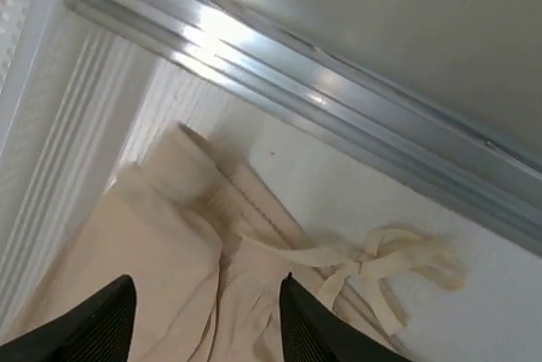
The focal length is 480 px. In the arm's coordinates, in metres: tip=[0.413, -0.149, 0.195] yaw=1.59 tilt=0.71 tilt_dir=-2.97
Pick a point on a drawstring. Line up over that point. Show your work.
Drawstring: at (396, 252)
Going straight down, the gripper lands at: (250, 210)
Offset right in the image ≈ 0.101 m
Offset up in the image ≈ -0.026 m
Image right, in the arm's axes = (cos(yaw), sin(yaw)) = (cos(1.59), sin(1.59)) = (-0.019, 1.000)
Image up, in the arm's axes = (-sin(yaw), cos(yaw)) = (-1.000, -0.019)
Move = offset right × image right + offset up × image up = 0.101 × (-0.019, 1.000) + (-0.026) × (-1.000, -0.019) = (0.024, 0.101) m
Target = tip + move = (0.413, -0.149) + (0.024, 0.101) = (0.437, -0.048) m
Length of the move = √(0.024² + 0.101²) = 0.104 m
Lined up to begin with (within 0.02 m)? 0.104 ≥ 0.02, so no
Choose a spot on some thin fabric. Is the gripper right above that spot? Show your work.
Thin fabric: at (189, 222)
Going straight down, the gripper lands at: (250, 210)
Offset right in the image ≈ -0.043 m
Offset up in the image ≈ -0.009 m
Image right, in the arm's axes = (cos(yaw), sin(yaw)) = (cos(1.59), sin(1.59)) = (-0.019, 1.000)
Image up, in the arm's axes = (-sin(yaw), cos(yaw)) = (-1.000, -0.019)
Move = offset right × image right + offset up × image up = -0.043 × (-0.019, 1.000) + (-0.009) × (-1.000, -0.019) = (0.010, -0.043) m
Target = tip + move = (0.413, -0.149) + (0.010, -0.043) = (0.423, -0.192) m
Length of the move = √(0.010² + (-0.043)²) = 0.044 m
Lined up (within 0.02 m)? 0.044 ≥ 0.02, so no
